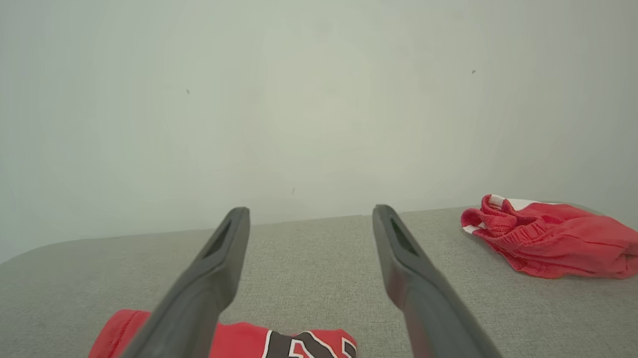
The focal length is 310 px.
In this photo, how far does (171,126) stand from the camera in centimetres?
69.4

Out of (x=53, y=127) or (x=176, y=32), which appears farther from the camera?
(x=53, y=127)

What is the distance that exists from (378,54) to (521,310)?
0.49m

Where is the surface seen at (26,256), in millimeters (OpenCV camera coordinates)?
(-565, 148, 571)

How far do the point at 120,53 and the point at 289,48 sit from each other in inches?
14.22

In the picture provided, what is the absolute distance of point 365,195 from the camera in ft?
2.24

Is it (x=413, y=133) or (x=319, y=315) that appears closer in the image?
(x=319, y=315)

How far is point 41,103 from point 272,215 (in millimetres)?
595

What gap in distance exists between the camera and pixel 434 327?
2.54 inches

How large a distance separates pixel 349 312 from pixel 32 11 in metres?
0.88

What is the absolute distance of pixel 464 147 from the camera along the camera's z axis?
0.63 metres

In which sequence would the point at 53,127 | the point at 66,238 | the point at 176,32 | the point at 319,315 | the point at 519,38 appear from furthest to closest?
the point at 66,238 > the point at 53,127 > the point at 176,32 > the point at 519,38 > the point at 319,315

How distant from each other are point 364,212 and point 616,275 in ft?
1.48

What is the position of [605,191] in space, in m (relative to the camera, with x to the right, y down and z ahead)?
(0.593, 0.024, 0.614)

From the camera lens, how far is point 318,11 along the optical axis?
1.951 ft

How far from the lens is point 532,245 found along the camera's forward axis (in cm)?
29.4

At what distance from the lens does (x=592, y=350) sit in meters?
0.22

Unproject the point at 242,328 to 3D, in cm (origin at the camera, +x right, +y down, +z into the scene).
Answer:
(-6.0, 11.6, 23.2)

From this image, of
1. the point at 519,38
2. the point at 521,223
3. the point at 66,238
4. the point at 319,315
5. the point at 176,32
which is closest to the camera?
the point at 319,315

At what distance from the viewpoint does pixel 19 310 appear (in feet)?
1.22

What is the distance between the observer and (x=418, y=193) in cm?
66.7

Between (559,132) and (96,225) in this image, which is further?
(96,225)

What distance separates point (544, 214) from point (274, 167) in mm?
499
